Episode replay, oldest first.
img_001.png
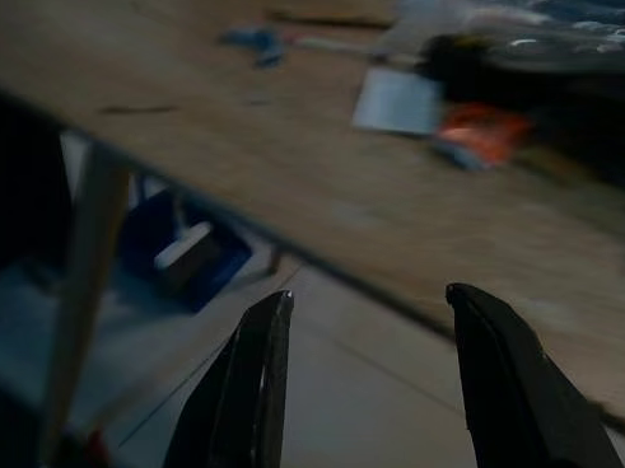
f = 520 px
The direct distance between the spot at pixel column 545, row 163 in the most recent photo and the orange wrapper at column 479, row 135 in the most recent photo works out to 5.4cm.
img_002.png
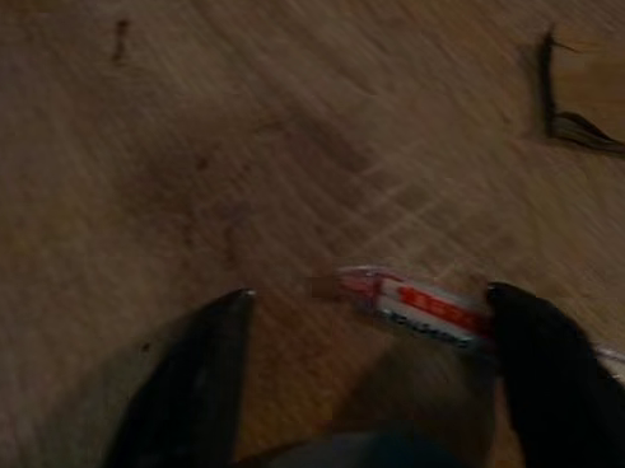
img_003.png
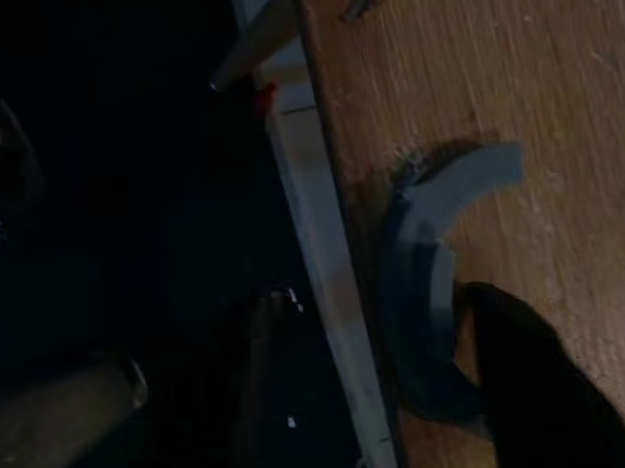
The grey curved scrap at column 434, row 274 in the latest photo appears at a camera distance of 9.8cm.
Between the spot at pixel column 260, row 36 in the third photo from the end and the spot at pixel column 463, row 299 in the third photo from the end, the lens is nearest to the spot at pixel column 463, row 299 in the third photo from the end.
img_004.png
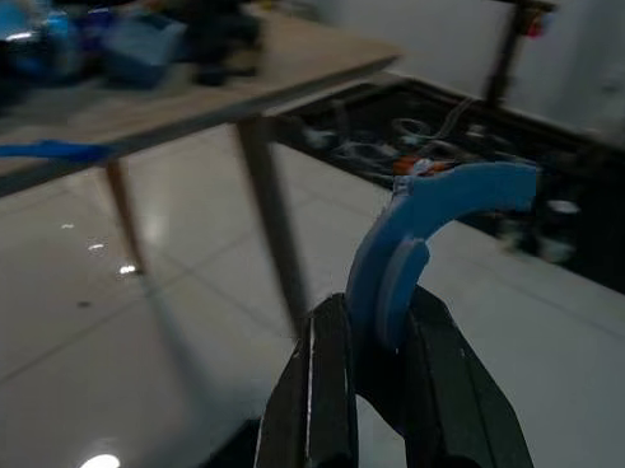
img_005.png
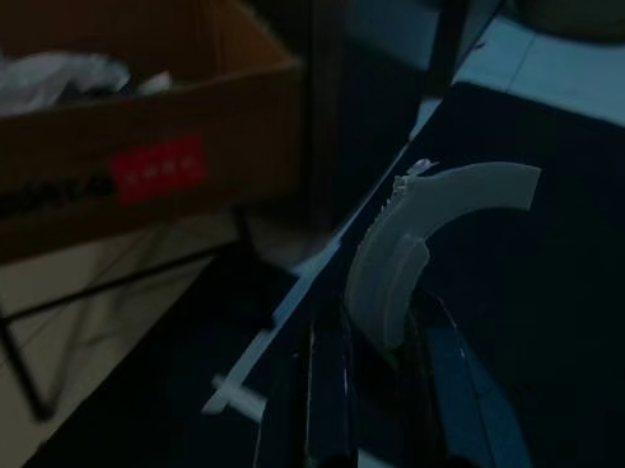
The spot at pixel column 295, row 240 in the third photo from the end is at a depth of 80.5cm.
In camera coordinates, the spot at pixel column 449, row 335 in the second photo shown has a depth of 11.2cm.
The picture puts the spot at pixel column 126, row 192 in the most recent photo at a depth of 56.4cm.
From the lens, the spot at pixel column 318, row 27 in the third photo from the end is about 10.3cm away.
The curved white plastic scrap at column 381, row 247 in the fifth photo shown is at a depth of 8.8cm.
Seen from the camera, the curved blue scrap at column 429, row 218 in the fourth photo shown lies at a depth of 8.9cm.
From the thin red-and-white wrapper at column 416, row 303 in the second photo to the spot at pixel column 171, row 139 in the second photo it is 7.3cm.
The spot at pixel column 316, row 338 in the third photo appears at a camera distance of 80.2cm.
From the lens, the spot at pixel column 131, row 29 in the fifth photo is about 74.7cm away.
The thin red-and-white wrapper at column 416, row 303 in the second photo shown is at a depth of 11.4cm.
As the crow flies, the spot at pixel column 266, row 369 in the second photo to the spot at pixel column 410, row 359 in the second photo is 3.1cm.
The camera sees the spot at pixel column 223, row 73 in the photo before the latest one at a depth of 45.2cm.
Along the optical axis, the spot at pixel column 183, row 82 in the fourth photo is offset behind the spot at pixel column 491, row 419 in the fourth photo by 37.6cm.
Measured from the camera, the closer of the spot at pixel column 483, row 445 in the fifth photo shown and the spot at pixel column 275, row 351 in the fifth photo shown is the spot at pixel column 483, row 445 in the fifth photo shown.
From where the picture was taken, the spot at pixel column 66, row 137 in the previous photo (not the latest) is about 35.3cm away.
